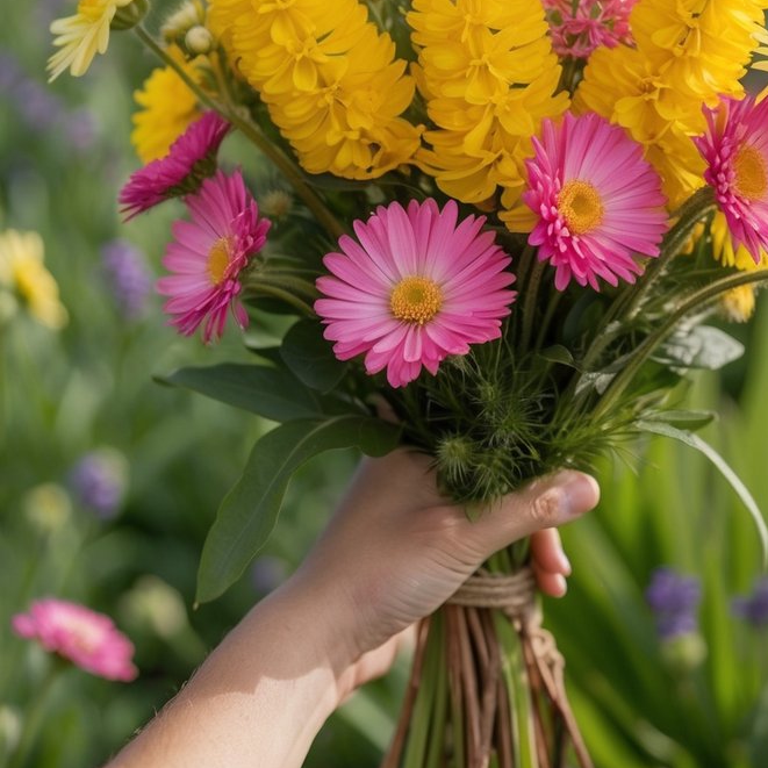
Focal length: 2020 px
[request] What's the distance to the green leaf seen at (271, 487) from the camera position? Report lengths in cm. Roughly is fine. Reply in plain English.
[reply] From the lens, the green leaf seen at (271, 487) is about 87 cm away.
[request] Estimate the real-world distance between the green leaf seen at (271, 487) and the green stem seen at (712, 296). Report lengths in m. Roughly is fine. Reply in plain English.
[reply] The Euclidean distance from the green leaf seen at (271, 487) to the green stem seen at (712, 296) measures 0.21 m.
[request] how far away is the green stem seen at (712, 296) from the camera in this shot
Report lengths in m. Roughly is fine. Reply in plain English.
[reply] From where the picture was taken, the green stem seen at (712, 296) is about 0.87 m away.
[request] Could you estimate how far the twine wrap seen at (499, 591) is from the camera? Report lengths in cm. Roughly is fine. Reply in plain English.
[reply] Measured from the camera, the twine wrap seen at (499, 591) is 98 cm away.
